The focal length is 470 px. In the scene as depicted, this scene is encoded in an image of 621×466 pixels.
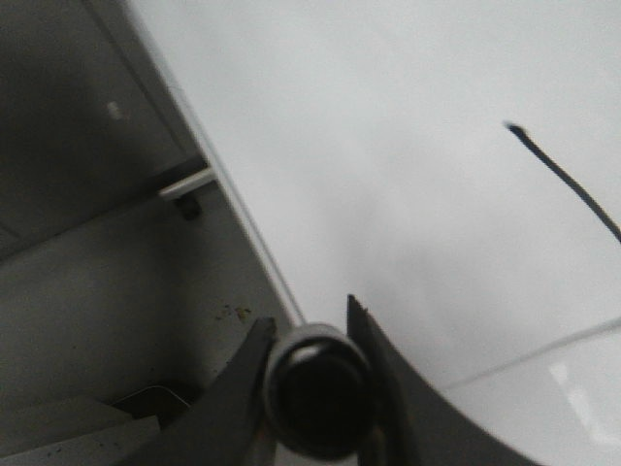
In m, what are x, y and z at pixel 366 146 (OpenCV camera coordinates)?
(0.029, -0.043, 0.268)

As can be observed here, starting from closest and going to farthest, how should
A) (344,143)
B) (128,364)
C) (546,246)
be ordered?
1. (546,246)
2. (344,143)
3. (128,364)

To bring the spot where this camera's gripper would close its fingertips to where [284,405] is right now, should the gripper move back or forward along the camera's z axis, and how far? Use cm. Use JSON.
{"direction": "back", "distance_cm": 4.1}

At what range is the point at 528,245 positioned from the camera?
218mm

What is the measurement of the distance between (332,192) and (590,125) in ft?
0.431

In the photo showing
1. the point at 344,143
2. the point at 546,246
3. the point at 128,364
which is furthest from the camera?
the point at 128,364

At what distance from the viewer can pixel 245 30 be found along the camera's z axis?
0.323 metres

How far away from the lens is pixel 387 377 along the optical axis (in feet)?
0.269

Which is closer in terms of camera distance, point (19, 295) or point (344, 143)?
point (344, 143)

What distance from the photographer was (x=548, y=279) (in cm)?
21.5

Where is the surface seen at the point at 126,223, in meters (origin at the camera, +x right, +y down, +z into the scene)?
(-0.417, 0.002, 1.061)

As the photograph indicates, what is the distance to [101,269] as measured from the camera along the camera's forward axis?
3.342ft

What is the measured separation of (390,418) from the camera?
0.071 m

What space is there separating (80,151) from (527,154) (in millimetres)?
747

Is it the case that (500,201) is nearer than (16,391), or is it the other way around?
(500,201)

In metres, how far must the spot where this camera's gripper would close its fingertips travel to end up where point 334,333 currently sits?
0.026

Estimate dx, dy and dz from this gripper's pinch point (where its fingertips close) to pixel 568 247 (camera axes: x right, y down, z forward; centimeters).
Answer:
(10.9, -2.1, 9.0)

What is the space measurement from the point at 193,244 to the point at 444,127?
0.858 meters

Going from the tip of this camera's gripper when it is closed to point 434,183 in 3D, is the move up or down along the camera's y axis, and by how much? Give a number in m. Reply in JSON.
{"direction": "up", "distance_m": 0.052}

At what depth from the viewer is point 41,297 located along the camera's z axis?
1012mm

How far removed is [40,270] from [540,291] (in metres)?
1.071

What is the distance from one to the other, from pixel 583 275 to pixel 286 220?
157 millimetres

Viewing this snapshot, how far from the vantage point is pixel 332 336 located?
0.299 ft

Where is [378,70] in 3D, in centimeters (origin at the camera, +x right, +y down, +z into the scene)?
(3.5, -8.3, 25.8)

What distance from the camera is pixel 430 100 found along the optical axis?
0.780ft

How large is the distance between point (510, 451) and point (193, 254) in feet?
3.263

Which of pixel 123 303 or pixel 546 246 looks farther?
pixel 123 303
